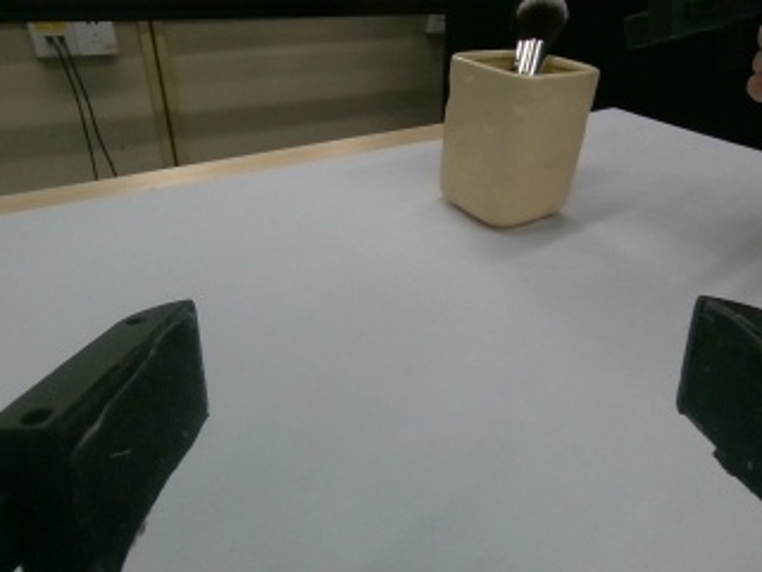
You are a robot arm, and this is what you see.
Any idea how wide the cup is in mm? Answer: 98 mm
